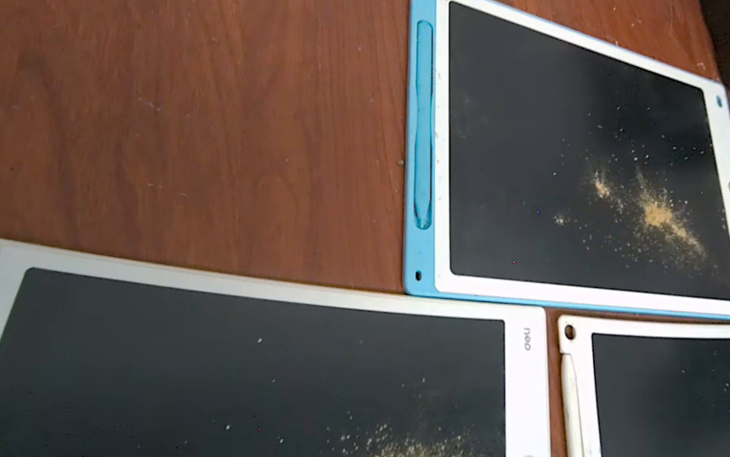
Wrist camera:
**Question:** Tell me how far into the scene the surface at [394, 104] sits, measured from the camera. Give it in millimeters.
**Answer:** About 300 millimeters.

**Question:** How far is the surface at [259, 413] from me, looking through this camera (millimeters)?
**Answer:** About 241 millimeters.

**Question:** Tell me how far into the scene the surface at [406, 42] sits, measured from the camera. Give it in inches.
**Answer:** About 12.3 inches.

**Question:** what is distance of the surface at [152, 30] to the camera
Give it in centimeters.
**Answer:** About 27.6 centimeters.

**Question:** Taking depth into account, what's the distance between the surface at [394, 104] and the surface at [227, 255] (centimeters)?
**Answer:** About 11.5 centimeters.

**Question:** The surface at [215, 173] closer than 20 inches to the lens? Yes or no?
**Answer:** Yes.

